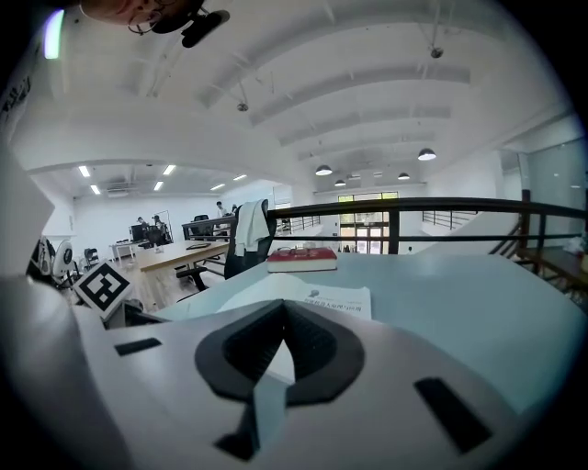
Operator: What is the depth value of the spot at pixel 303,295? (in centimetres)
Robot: I'd say 34.3 cm.
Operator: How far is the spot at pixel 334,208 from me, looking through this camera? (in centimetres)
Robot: 82.7 cm from the camera.
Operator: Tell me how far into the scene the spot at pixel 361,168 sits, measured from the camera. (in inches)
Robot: It's about 208.2 in away.
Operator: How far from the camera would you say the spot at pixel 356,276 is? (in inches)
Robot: The spot at pixel 356,276 sits about 16.6 in away.
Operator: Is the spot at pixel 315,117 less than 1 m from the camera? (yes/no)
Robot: No
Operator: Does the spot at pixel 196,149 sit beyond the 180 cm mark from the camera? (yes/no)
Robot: Yes
